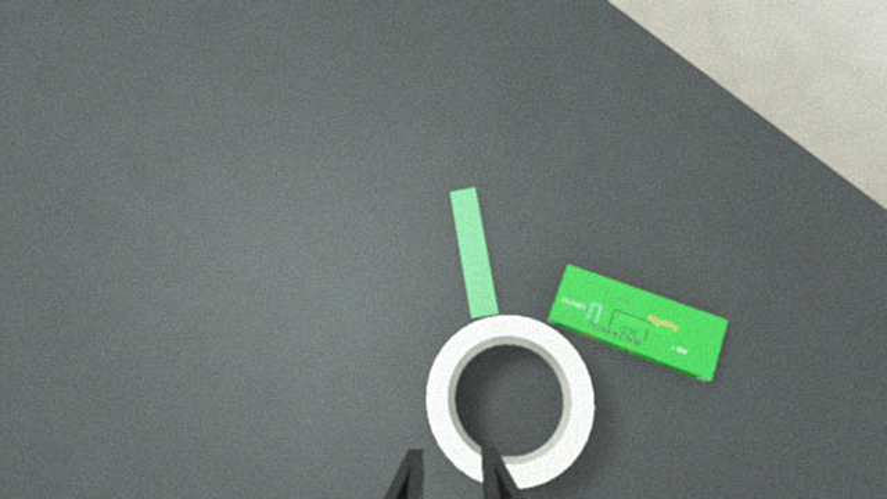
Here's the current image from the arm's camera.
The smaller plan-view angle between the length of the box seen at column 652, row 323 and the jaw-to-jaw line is 24°.
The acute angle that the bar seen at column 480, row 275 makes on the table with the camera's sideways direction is 81°.
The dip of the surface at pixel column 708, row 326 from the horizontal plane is 0°.
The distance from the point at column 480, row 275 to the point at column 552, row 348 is 0.09 meters.
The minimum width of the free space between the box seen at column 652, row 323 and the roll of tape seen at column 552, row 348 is 0.01 meters.
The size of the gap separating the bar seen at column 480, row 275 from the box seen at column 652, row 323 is 0.04 meters.
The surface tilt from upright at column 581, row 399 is 90°.
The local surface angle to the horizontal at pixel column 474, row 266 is 0°.
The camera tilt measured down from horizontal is 71°.
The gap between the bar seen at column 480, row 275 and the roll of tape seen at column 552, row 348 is 0.01 meters.
